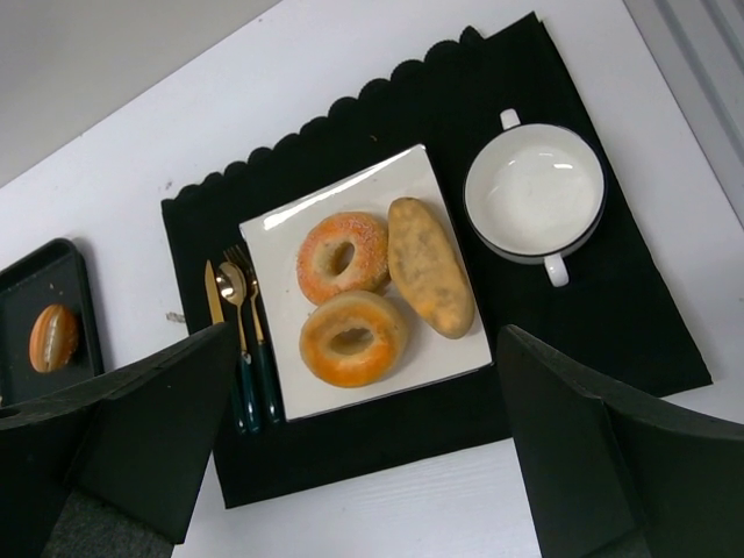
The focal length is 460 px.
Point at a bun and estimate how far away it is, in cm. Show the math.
Position in the image: (52, 337)
Edge pixels: (54, 303), (54, 370)
Size in pixels = 370 − 303 = 67 px
True size ≈ 8.3 cm
Distance = focal length × true size ÷ size in pixels = 460 × 8.3 ÷ 67 = 57.0 cm
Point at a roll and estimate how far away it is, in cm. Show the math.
Position in the image: (430, 265)
Edge pixels: (396, 200), (454, 339)
Size in pixels = √((454 − 396)² + (339 − 200)²) = 151 px
True size ≈ 13.0 cm
Distance = focal length × true size ÷ size in pixels = 460 × 13.0 ÷ 151 = 39.6 cm
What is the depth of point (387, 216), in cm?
43.1
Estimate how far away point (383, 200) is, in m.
0.44
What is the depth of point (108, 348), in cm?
57.6
